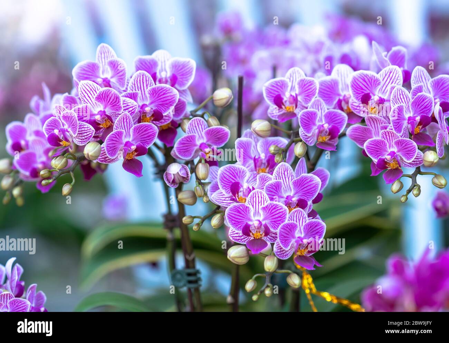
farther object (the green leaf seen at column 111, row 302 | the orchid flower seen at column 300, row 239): The green leaf
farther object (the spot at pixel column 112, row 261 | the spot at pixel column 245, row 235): The spot at pixel column 112, row 261
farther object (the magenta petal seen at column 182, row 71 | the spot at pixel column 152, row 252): The spot at pixel column 152, row 252
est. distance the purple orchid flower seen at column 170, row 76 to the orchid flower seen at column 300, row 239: 17.8 centimeters
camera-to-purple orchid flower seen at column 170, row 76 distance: 54.3 centimeters
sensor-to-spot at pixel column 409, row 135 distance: 51.8 centimeters
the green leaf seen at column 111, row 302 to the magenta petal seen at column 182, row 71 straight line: 24.6 centimeters
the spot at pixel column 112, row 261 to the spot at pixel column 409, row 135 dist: 42.5 centimeters
